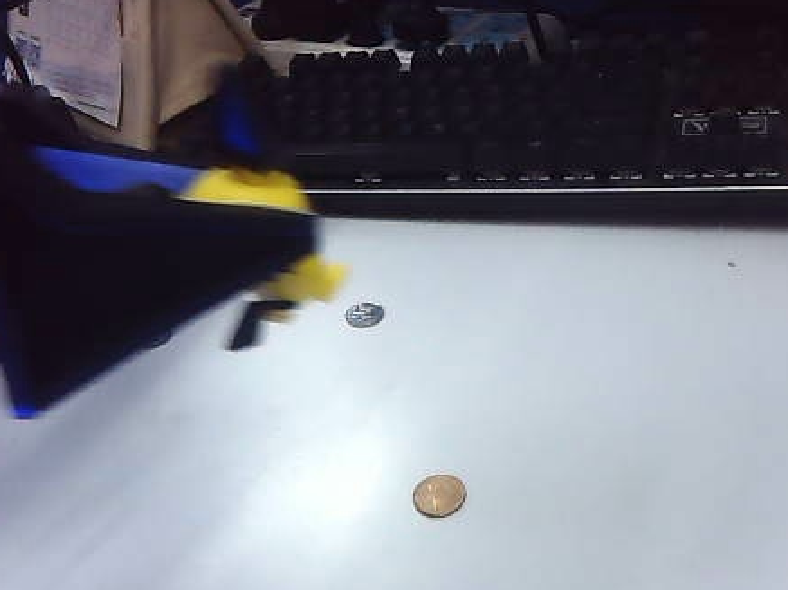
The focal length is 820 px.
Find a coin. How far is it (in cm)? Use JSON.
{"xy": [437, 497], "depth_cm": 30.6}
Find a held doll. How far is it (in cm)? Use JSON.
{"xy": [255, 186], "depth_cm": 21.7}
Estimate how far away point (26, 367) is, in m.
0.186
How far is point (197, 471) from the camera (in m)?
0.331
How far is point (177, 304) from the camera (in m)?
0.206
